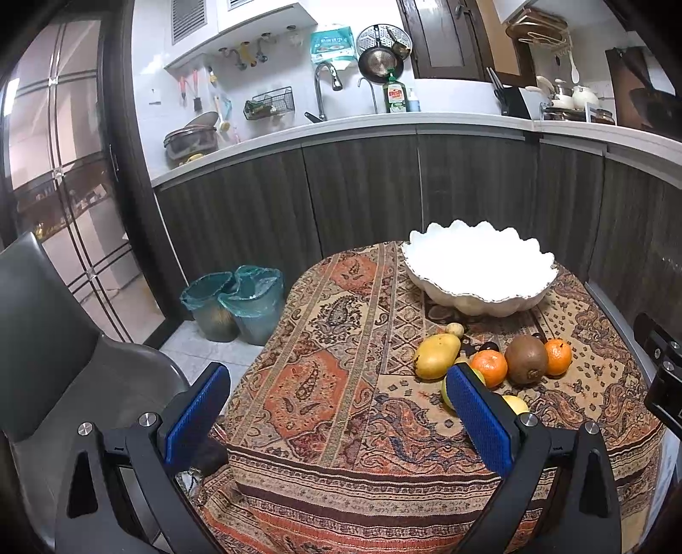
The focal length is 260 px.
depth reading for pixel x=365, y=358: 33.5 cm.
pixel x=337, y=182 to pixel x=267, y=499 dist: 91.6 cm.
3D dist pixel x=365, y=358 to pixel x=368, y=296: 14.3 cm.
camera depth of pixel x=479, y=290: 41.2 cm.
